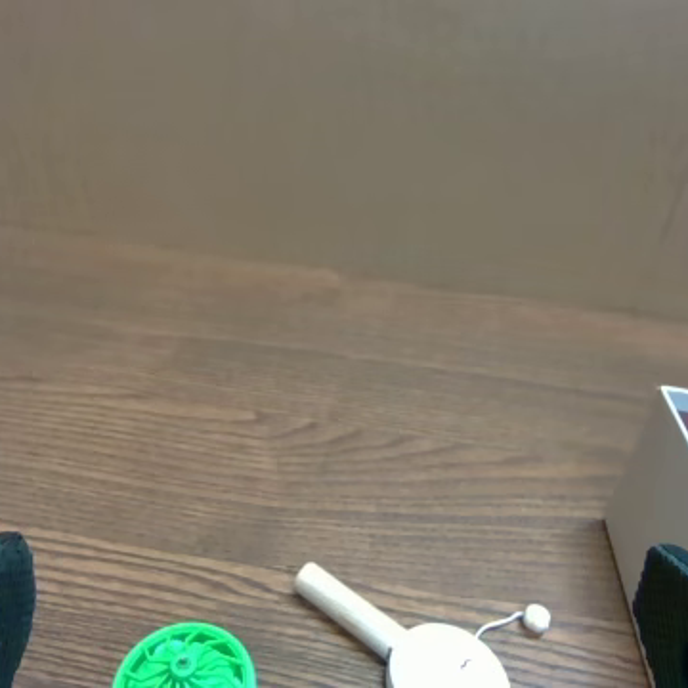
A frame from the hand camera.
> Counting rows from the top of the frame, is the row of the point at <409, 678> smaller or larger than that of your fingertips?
larger
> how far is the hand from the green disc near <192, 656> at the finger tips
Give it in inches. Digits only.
6.7
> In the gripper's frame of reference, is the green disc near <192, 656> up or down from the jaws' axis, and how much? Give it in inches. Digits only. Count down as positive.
5.3
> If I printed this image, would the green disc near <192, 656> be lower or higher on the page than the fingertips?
lower
